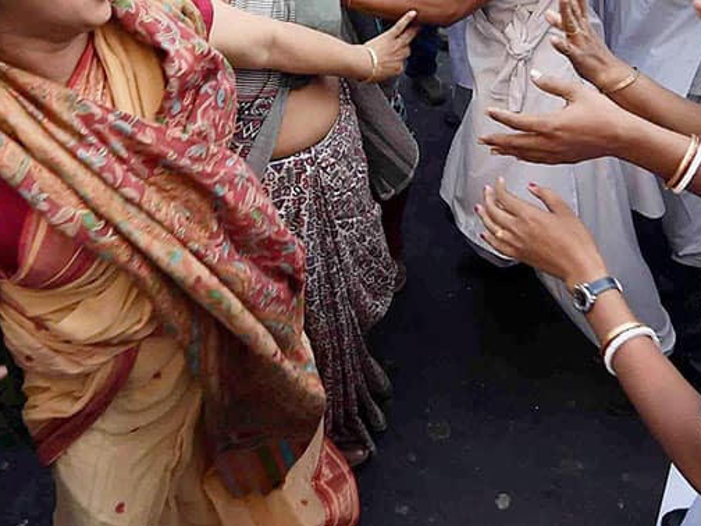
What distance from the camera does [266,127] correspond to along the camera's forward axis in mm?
2156

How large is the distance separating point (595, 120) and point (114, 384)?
1040 mm

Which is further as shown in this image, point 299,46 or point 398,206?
point 398,206

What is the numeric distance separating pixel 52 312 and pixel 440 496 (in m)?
1.37

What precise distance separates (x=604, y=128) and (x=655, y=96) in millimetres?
390

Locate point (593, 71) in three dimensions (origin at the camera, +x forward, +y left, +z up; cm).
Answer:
(201, -53, 42)

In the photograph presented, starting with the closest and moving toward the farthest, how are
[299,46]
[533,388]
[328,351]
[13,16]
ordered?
[13,16]
[299,46]
[328,351]
[533,388]

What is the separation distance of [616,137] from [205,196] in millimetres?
770

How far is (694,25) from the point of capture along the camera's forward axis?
294 cm

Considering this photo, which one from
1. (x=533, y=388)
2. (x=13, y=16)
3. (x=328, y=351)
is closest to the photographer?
(x=13, y=16)

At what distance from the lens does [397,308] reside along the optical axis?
3.37 meters

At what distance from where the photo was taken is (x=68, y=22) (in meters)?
1.62

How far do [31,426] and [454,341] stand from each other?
1615 millimetres

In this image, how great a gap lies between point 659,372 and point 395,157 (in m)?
1.37

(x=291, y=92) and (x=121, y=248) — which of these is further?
(x=291, y=92)

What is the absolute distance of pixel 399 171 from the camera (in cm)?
267

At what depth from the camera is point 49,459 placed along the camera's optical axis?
1.96 meters

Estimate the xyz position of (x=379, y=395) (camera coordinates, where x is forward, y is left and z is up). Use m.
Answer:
(2.96, -0.09, -0.40)

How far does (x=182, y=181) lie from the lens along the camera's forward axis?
175 centimetres

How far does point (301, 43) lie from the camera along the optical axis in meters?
2.08

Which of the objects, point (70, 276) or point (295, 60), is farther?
point (295, 60)

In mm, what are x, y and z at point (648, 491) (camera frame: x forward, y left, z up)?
(2676, -849, -651)

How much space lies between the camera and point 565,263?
60.1 inches
